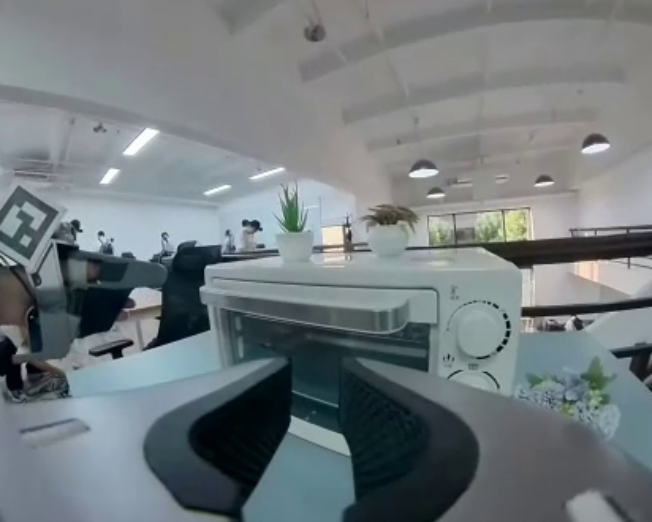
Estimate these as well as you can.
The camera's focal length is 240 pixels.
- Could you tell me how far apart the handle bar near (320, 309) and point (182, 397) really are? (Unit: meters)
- 0.164 meters
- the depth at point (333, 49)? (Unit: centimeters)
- 240.7 centimeters
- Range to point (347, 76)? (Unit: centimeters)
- 295.2 centimeters
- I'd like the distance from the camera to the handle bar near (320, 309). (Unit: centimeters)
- 22.3 centimeters
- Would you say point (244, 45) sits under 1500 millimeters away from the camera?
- no
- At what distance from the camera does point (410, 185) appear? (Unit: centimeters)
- 547.1 centimeters
